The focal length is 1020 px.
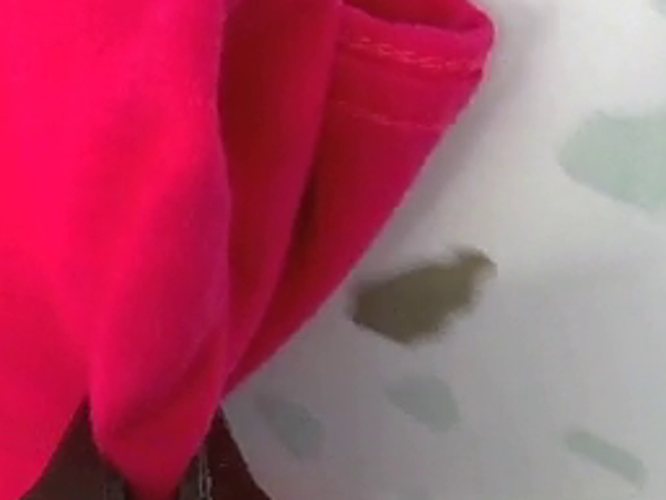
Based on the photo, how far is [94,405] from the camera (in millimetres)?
116

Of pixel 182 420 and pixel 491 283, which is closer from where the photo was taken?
pixel 182 420

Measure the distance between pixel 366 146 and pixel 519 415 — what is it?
4.4cm

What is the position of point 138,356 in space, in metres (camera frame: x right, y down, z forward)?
(-0.022, 0.012, 0.111)

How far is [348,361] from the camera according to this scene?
0.469ft

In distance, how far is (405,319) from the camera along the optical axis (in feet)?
0.458

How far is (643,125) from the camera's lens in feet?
0.412

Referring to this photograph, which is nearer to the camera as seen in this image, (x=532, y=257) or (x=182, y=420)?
(x=182, y=420)

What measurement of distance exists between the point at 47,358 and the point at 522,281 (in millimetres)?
63

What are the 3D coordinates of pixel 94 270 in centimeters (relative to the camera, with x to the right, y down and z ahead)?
(-2.9, 0.2, 12.0)

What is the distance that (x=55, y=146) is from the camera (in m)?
0.118

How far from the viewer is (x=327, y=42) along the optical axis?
0.386 feet

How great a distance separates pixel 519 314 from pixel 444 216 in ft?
0.053

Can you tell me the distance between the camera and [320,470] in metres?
0.150

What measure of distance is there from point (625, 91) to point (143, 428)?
0.221 feet

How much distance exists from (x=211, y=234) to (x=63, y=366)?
0.037 meters

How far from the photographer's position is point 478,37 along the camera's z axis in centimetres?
12.1

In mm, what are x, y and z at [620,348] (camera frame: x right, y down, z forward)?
(36, 13, 135)

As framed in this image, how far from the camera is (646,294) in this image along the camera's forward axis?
13.2 centimetres

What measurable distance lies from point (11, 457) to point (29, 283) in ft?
0.096
